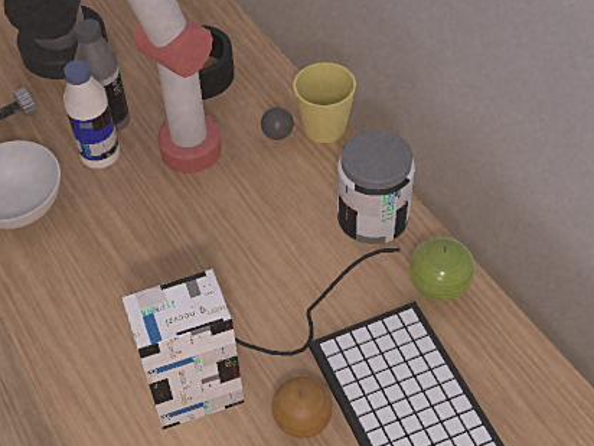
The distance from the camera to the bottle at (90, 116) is 117 centimetres.
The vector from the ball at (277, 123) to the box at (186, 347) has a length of 41 centimetres.
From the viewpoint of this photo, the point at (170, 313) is 91 centimetres away.
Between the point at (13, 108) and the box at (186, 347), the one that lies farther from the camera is the point at (13, 108).
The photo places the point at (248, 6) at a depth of 187 centimetres.
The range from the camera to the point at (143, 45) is 110 centimetres.
